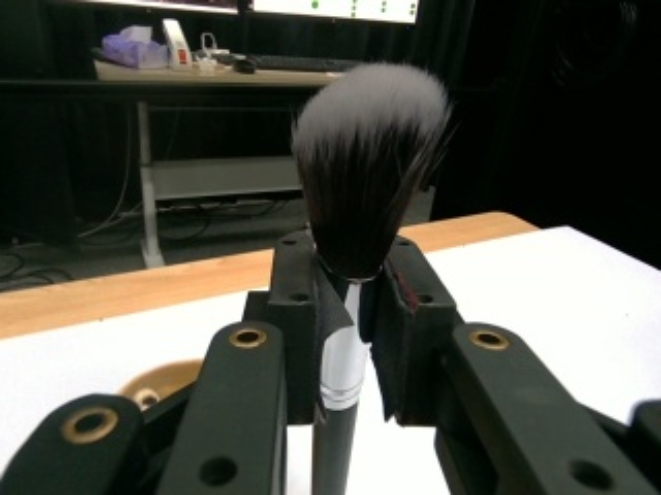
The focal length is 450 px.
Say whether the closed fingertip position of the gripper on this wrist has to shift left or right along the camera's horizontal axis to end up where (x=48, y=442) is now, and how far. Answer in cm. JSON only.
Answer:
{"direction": "left", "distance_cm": 3.4}

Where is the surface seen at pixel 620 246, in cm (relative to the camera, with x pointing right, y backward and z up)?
(81.3, -131.5, 0.3)

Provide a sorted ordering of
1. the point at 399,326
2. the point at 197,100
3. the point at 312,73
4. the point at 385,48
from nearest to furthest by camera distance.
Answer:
1. the point at 399,326
2. the point at 197,100
3. the point at 312,73
4. the point at 385,48

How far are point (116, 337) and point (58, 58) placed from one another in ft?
4.103

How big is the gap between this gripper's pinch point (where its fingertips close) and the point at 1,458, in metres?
0.253

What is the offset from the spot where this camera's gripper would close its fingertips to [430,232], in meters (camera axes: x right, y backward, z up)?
(0.134, -0.508, 0.029)

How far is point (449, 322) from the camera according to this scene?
0.259ft

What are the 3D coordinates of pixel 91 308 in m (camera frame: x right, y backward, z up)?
(-0.215, -0.388, -0.055)

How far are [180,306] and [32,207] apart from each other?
4.738ft

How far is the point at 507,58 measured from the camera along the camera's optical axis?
141.9 centimetres

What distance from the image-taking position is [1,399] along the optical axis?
273mm

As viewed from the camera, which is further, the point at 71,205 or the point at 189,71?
the point at 71,205

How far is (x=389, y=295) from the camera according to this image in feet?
0.285

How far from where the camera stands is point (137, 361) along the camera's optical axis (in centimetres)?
31.8

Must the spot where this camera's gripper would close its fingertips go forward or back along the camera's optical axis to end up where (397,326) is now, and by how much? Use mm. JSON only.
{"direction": "back", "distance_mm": 32}

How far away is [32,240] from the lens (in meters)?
1.686

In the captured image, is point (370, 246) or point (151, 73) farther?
point (151, 73)

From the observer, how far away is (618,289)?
504 millimetres

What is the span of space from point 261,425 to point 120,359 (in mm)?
307

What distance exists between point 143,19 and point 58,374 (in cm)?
139.7

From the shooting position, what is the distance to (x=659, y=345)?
1.381ft

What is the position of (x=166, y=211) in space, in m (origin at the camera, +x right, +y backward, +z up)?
(-0.771, -2.053, 0.170)

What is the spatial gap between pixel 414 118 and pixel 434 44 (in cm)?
247.4

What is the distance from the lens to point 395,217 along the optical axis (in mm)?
84

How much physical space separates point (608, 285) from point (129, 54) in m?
1.099

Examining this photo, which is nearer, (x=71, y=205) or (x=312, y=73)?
(x=312, y=73)

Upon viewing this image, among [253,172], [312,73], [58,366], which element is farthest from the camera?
[253,172]
